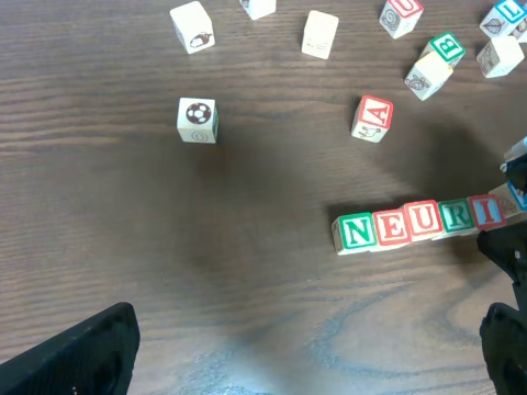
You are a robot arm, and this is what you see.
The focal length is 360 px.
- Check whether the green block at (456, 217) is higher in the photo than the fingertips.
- yes
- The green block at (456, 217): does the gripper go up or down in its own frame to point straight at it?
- down
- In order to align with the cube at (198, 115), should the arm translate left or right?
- left
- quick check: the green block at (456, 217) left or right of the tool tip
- right
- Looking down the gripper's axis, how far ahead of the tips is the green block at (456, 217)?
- 20.1 cm
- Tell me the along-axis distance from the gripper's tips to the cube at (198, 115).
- 23.7 cm
